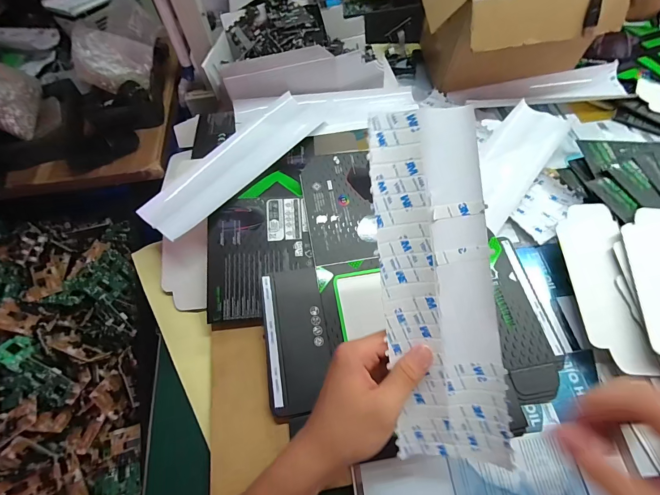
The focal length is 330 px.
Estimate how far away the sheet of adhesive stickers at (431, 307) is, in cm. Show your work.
Edge pixels: (419, 107), (455, 458)
Physical size ~ 27.8 cm
Apparent size = sqrt((455 - 419)**2 + (458 - 107)**2) = 353 px
Distance = focal length * physical size / apparent size = 330 * 27.8 / 353 = 26.0 cm
